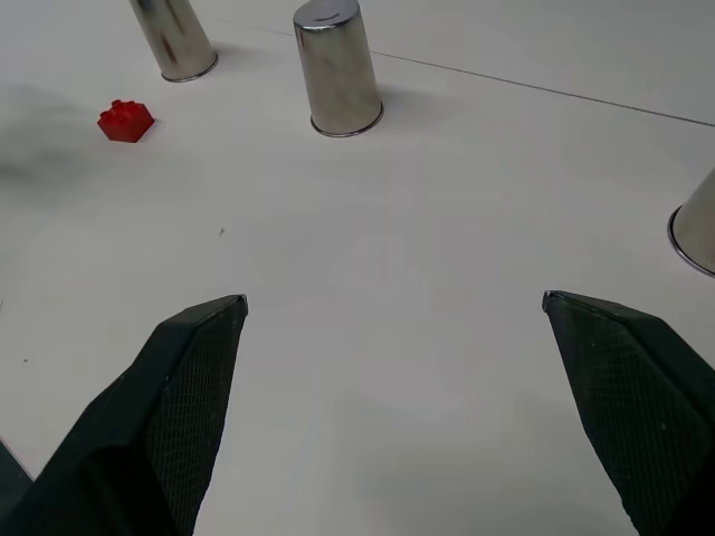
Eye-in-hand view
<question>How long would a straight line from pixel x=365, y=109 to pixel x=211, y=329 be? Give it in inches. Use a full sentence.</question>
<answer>Going straight from pixel x=365, y=109 to pixel x=211, y=329 covers 11.1 in.</answer>
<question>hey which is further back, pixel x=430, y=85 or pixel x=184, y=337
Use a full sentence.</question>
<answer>For pixel x=430, y=85 versus pixel x=184, y=337, the deeper object is pixel x=430, y=85.</answer>
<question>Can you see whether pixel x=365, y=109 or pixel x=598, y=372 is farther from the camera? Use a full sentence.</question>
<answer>Of pixel x=365, y=109 and pixel x=598, y=372, the more distant from the viewpoint is pixel x=365, y=109.</answer>
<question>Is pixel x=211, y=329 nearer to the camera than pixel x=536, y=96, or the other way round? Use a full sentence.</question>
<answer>For pixel x=536, y=96 versus pixel x=211, y=329, closer to the camera is pixel x=211, y=329.</answer>
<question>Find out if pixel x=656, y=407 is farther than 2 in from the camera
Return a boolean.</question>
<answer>True</answer>
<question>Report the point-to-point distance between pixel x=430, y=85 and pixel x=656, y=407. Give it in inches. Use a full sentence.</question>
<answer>From pixel x=430, y=85 to pixel x=656, y=407 it is 13.2 in.</answer>
